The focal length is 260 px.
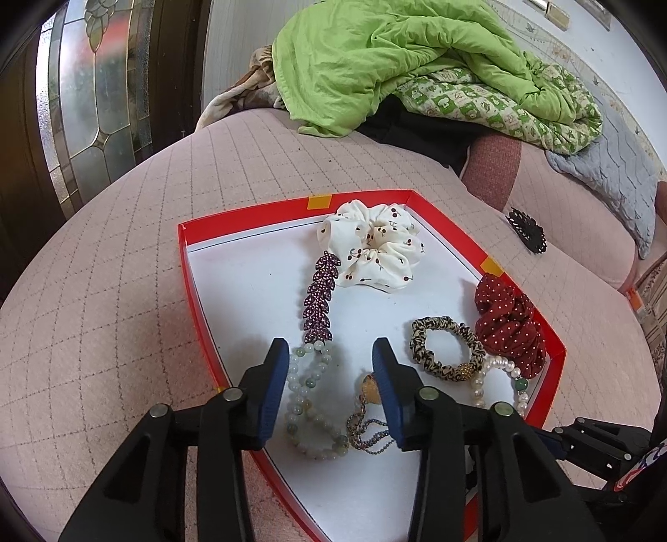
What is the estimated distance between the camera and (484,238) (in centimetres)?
32.8

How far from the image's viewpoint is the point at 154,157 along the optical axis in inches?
11.86

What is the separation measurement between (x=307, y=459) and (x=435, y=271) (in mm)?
197

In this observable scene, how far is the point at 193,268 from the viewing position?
17.2cm

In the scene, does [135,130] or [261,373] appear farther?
[135,130]

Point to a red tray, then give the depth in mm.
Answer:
[191,287], 142 mm

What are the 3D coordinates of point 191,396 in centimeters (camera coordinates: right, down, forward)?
(-7.9, 6.7, 11.8)

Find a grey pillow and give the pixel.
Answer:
[613, 183]

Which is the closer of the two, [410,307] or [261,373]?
[261,373]

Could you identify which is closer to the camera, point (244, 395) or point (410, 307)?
point (244, 395)

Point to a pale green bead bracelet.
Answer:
(306, 402)

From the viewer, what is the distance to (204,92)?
2.062 ft

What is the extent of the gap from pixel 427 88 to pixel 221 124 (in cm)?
42.2

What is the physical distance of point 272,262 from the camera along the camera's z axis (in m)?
0.193

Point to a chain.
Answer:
(354, 429)

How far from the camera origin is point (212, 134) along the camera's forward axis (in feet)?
1.175

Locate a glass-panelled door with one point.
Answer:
(84, 104)

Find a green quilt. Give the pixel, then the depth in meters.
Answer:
[396, 62], 0.345 meters

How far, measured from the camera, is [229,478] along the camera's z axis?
1.74 inches

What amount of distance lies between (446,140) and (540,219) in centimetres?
29.4

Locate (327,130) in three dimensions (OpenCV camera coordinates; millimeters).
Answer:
(-8, -261, 397)

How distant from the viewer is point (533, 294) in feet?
0.884

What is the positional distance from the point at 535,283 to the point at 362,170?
0.311 meters
